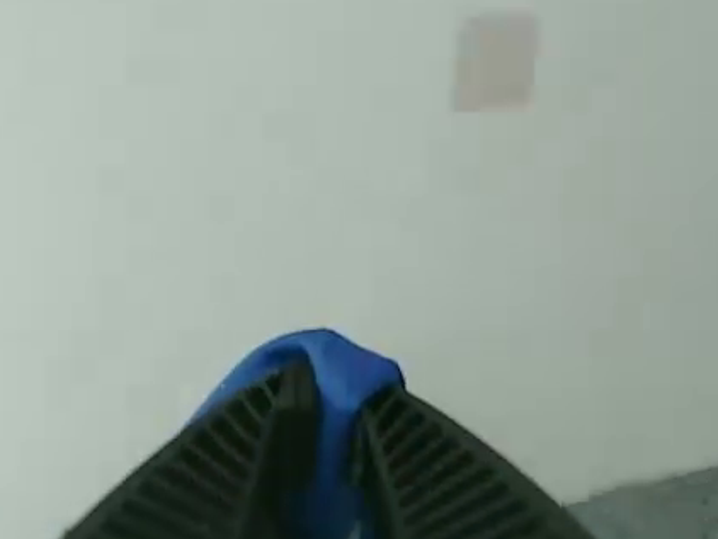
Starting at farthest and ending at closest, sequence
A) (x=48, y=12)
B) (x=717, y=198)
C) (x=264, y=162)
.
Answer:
1. (x=717, y=198)
2. (x=264, y=162)
3. (x=48, y=12)

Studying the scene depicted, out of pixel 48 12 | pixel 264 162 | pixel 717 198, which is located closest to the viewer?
pixel 48 12

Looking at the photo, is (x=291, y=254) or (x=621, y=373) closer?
(x=291, y=254)

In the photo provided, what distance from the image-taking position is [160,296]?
1.768 feet

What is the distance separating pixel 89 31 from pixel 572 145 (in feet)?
1.117

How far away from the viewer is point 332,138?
1.729ft

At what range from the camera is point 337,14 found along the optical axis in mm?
501

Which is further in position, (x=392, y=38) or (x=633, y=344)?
(x=633, y=344)

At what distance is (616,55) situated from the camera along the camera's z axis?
54.5 centimetres

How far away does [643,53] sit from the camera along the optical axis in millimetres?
549

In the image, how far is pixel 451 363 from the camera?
60.1cm

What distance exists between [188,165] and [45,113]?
0.305 feet

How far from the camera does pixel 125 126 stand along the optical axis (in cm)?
49.9

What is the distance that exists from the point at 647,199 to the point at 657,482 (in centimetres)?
23.6

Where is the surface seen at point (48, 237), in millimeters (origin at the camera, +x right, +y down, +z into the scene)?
(-205, -22, 512)

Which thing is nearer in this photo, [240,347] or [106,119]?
[106,119]

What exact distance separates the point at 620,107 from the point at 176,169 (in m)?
0.321

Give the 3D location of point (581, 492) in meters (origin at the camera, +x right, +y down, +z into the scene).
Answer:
(0.182, 0.182, 0.634)

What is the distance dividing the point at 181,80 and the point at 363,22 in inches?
4.93

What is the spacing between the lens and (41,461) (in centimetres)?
56.3

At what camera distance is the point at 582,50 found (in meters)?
0.539

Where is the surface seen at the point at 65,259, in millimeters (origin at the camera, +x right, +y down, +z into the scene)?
(-197, -7, 519)

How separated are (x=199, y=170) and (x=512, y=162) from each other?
0.734 ft
